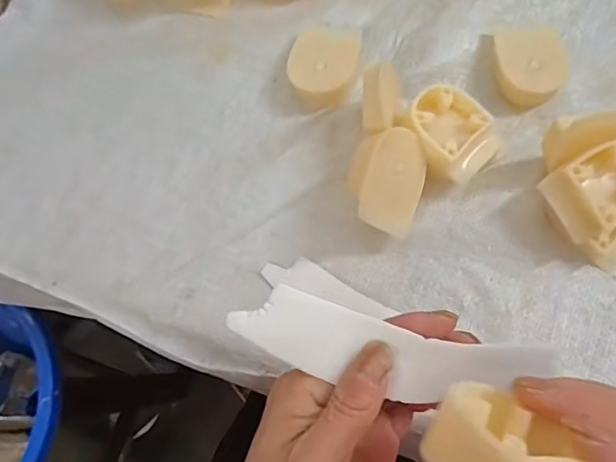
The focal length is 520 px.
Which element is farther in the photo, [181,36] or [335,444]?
[181,36]

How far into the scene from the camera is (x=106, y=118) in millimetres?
404

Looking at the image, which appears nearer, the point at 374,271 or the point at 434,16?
the point at 374,271

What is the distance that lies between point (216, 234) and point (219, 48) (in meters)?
0.157

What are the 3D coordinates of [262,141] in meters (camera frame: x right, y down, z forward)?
(-0.031, -0.065, 0.384)

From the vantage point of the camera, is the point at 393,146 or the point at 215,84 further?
the point at 215,84

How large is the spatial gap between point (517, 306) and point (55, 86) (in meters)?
0.370

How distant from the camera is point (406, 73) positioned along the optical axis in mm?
377

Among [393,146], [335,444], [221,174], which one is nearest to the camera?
[335,444]

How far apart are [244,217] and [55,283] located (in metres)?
0.135

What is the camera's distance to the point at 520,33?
367mm

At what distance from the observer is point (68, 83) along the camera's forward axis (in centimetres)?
41.2

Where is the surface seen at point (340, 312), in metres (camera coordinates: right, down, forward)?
(0.014, 0.034, 0.218)

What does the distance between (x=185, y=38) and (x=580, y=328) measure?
0.360 meters

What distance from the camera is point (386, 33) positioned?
0.399 metres

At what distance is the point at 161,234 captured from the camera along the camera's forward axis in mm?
367

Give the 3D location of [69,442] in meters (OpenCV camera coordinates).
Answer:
(-0.344, 0.310, 0.806)

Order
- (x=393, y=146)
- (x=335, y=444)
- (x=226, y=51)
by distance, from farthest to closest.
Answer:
1. (x=226, y=51)
2. (x=393, y=146)
3. (x=335, y=444)

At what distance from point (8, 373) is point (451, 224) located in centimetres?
45.1

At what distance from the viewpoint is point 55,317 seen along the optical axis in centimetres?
105.5

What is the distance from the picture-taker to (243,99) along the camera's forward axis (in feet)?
1.316

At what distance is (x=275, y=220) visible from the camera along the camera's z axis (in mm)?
358

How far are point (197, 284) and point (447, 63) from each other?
238 millimetres
